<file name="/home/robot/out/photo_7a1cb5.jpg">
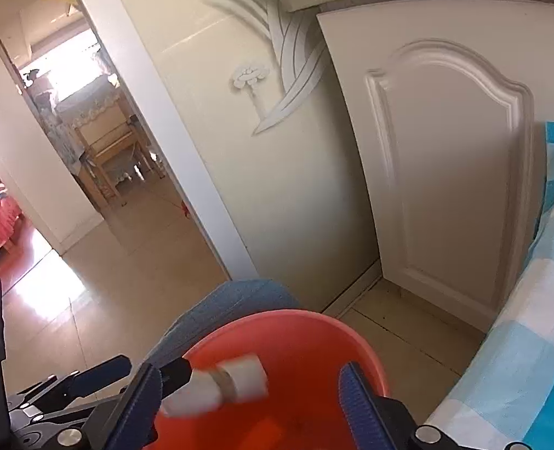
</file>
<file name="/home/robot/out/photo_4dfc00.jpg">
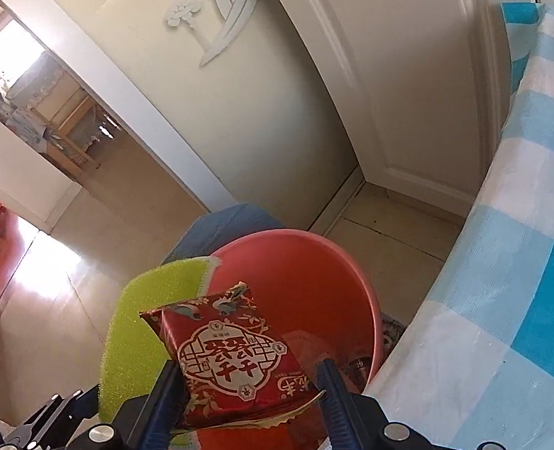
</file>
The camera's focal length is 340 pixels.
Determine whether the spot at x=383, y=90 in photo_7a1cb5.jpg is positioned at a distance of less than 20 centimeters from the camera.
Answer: nope
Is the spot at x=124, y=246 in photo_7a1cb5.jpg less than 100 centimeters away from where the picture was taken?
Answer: nope
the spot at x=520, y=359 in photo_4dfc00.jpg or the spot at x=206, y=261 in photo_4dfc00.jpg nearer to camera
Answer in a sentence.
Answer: Weighing the spot at x=520, y=359 in photo_4dfc00.jpg against the spot at x=206, y=261 in photo_4dfc00.jpg for camera distance, the nearer is the spot at x=520, y=359 in photo_4dfc00.jpg.
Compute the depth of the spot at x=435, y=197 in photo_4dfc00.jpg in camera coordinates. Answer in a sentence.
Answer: The spot at x=435, y=197 in photo_4dfc00.jpg has a depth from the camera of 68.8 centimeters.
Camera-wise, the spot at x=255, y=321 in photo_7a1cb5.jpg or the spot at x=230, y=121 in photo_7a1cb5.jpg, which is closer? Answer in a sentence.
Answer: Between the spot at x=255, y=321 in photo_7a1cb5.jpg and the spot at x=230, y=121 in photo_7a1cb5.jpg, the one closer to the camera is the spot at x=255, y=321 in photo_7a1cb5.jpg.
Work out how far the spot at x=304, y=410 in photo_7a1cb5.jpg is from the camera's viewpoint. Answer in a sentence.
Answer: The spot at x=304, y=410 in photo_7a1cb5.jpg appears at a camera distance of 39.8 centimeters.
